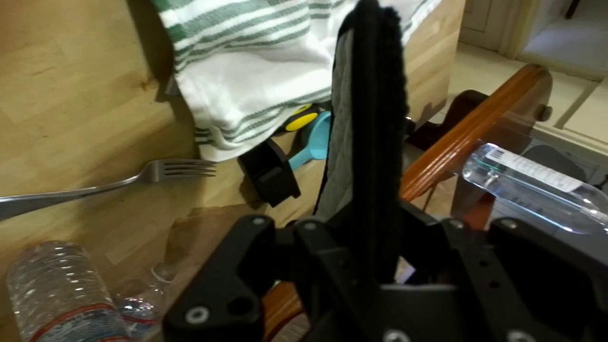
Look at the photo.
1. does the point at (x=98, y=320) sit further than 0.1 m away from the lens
Yep
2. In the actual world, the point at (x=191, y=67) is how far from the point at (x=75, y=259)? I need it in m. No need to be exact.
0.20 m
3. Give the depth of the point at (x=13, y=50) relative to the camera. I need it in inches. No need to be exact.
9 in
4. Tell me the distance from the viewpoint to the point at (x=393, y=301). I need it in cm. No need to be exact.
8 cm
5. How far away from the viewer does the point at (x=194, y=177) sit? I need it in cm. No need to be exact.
40 cm
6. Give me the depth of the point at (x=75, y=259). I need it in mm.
303 mm
